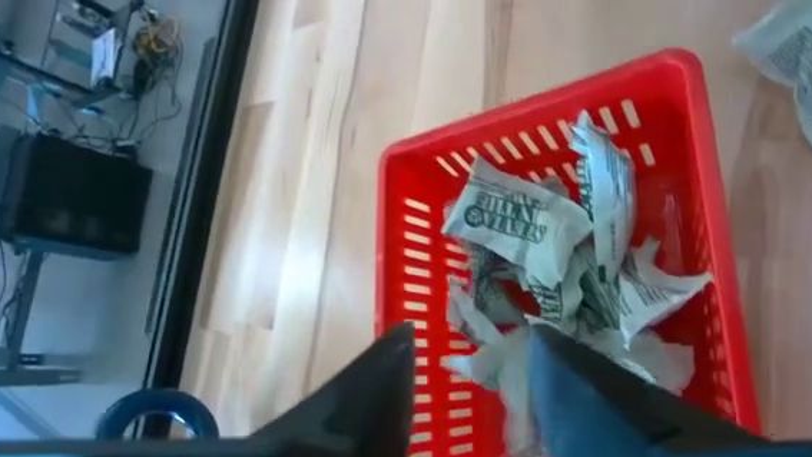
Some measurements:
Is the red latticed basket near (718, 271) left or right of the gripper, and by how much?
right: 2.4 in
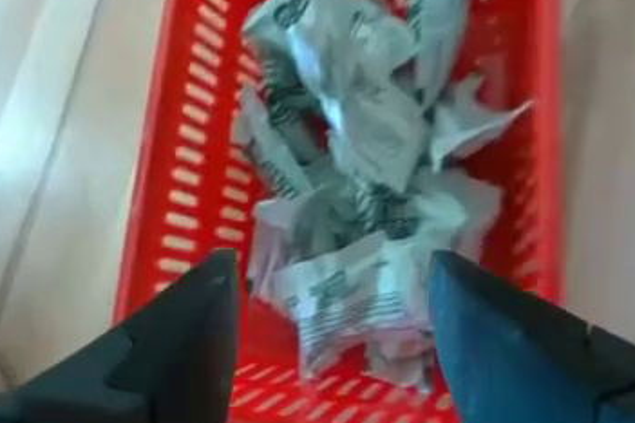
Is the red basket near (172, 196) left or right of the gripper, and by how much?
left: 1.8 in
